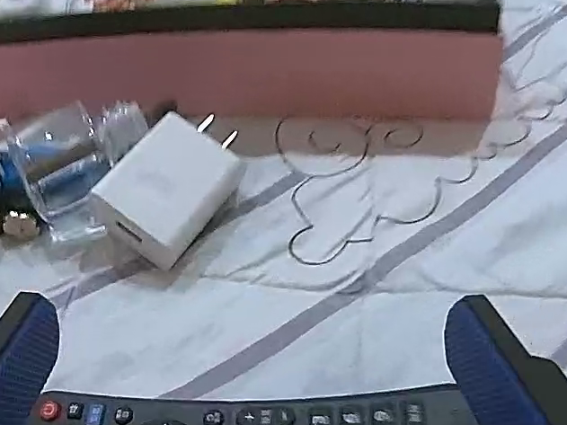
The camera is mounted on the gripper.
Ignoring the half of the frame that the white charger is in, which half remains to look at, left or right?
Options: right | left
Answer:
right
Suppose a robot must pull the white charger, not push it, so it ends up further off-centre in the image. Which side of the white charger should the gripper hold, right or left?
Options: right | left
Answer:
left
